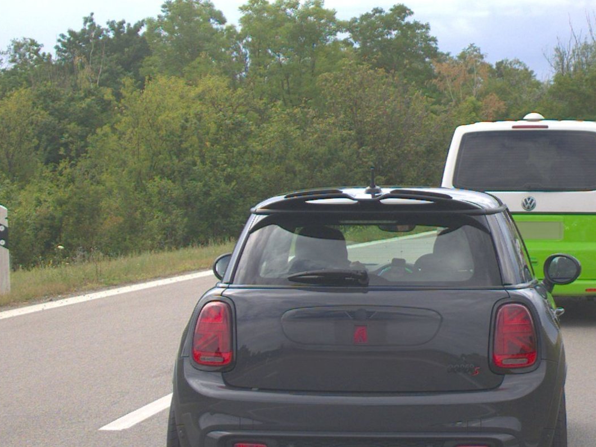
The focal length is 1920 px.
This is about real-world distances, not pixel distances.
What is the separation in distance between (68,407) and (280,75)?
48188 mm

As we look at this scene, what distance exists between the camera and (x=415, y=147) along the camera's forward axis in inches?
2097

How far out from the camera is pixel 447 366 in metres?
7.82

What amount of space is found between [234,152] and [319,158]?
2.70 metres

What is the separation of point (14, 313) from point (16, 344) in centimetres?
336

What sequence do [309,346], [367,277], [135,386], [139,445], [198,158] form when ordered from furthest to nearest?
[198,158], [135,386], [139,445], [367,277], [309,346]

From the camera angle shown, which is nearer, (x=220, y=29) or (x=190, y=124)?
(x=190, y=124)

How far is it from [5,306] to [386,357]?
1332 centimetres

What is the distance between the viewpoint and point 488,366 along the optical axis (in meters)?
7.79

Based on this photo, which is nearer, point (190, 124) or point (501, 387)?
point (501, 387)

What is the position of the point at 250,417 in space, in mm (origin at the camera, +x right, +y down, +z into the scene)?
(-195, 789, 7915)

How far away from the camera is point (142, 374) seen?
14.3 m

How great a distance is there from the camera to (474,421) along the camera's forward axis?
7752 mm

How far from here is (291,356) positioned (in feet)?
26.0

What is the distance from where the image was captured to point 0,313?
20.0m

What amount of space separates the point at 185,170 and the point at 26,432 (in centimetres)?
3649

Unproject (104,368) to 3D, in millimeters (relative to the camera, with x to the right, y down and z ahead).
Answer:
(-1468, 1096, 14733)

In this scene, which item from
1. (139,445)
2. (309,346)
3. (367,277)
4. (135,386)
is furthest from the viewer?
(135,386)

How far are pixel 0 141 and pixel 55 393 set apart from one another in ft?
147

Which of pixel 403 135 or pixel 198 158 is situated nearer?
pixel 198 158

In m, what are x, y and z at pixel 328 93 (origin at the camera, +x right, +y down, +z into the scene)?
(0.96, -4.12, 61.39)

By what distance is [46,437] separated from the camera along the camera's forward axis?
10816 millimetres

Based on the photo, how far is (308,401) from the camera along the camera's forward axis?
25.7ft
